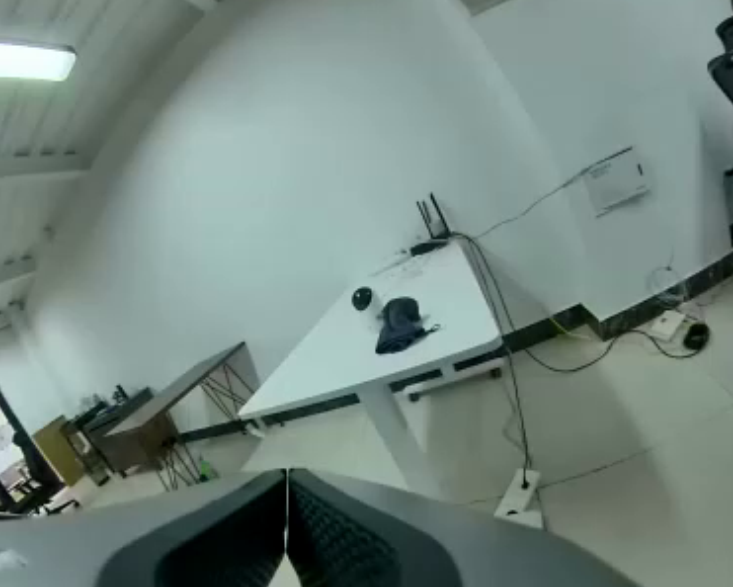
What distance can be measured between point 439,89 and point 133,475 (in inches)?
161.89

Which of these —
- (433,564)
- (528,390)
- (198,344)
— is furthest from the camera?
(198,344)

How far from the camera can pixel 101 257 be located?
201.2 cm

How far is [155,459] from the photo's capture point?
7.112ft

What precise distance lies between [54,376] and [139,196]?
3499 mm

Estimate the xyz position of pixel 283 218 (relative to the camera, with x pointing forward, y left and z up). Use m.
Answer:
(1.722, 0.479, 0.456)

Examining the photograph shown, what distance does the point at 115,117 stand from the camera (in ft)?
5.307

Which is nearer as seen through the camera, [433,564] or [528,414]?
[433,564]

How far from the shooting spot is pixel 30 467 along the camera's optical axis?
1.696 metres

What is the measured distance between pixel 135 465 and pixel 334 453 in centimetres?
235.2

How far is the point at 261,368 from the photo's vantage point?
80.76 inches

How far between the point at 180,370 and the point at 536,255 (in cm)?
268.6

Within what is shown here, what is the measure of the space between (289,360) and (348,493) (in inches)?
33.91

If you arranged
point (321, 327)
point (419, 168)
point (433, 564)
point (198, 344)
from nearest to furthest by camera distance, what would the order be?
point (433, 564) → point (321, 327) → point (419, 168) → point (198, 344)

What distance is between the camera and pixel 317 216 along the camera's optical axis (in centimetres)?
169.5

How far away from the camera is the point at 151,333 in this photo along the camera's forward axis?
2.146 m

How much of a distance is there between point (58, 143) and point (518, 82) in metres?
3.006

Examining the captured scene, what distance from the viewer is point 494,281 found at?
1.515 metres

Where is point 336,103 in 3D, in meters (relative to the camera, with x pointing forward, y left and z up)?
(1.487, 0.117, 1.015)

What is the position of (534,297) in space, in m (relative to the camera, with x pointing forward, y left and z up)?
(1.497, -0.853, -0.008)

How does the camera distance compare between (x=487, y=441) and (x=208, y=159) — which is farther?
(x=208, y=159)

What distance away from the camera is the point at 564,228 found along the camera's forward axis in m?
1.360

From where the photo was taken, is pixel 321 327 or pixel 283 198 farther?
pixel 283 198
